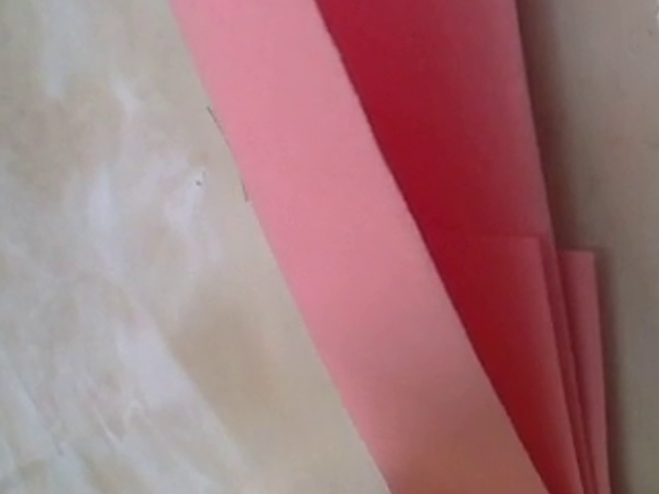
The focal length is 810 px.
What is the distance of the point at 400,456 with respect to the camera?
88 mm

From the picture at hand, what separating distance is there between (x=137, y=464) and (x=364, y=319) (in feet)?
0.266

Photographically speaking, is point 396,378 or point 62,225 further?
point 62,225

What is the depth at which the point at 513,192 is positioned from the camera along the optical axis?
0.069m

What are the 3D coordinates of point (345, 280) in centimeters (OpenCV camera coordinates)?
(0.2, 0.4, 8.8)

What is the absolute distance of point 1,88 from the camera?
0.163 metres

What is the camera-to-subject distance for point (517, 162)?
0.224 ft

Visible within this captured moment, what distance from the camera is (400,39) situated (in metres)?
0.075

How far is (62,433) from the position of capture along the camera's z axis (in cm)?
18.0

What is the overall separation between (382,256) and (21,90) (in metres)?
0.101

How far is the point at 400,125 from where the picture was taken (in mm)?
77

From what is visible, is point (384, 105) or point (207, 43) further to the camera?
point (207, 43)

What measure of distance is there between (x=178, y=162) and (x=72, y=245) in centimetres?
4.7

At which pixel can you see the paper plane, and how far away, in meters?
(396,62), 0.075 meters

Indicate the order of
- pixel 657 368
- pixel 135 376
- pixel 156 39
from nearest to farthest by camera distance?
pixel 657 368 → pixel 156 39 → pixel 135 376

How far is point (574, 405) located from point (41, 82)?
0.376ft

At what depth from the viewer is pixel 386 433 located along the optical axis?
89mm

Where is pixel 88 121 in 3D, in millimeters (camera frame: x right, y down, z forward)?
(-39, -21, 135)
